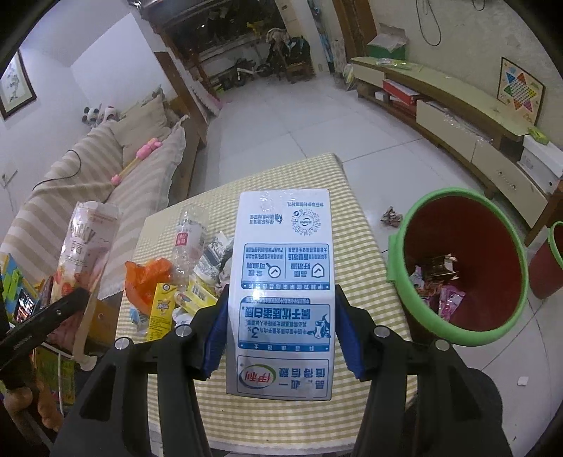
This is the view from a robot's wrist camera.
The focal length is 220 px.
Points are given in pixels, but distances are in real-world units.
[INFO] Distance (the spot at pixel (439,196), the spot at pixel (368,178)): 77.6 cm
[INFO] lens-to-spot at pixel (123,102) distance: 130.0 cm
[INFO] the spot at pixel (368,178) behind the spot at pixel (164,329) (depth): 74.0 cm
